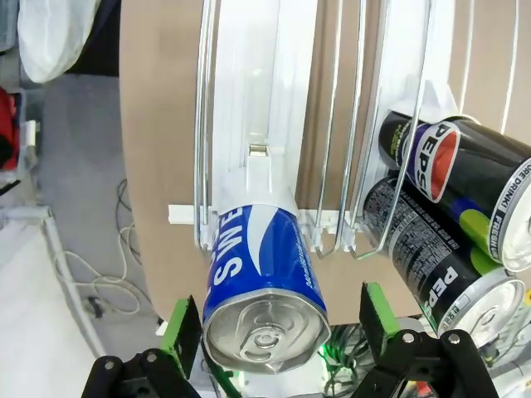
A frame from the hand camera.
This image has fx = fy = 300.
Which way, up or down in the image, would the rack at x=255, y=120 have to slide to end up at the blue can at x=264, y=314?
Down

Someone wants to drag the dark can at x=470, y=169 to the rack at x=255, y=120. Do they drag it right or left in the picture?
Left

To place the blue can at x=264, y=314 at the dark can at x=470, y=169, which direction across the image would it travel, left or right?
Right

